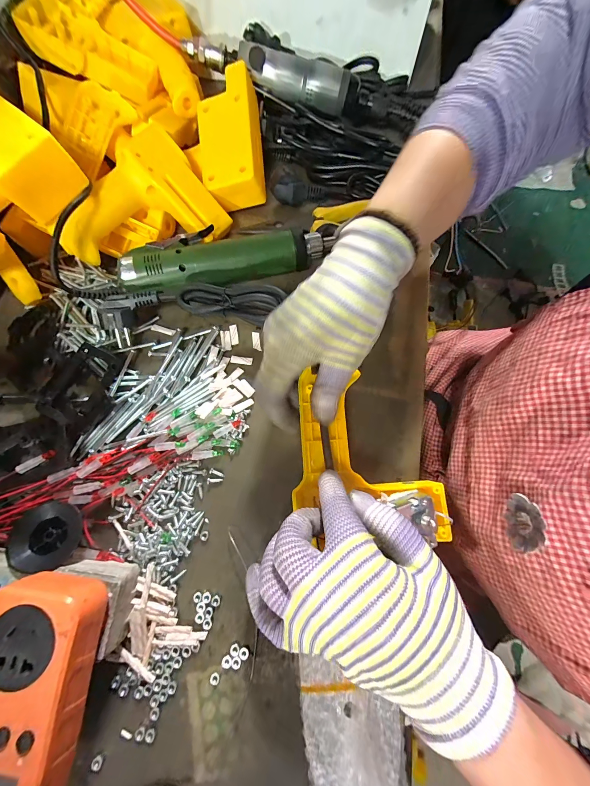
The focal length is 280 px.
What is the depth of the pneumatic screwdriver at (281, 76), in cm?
32.1
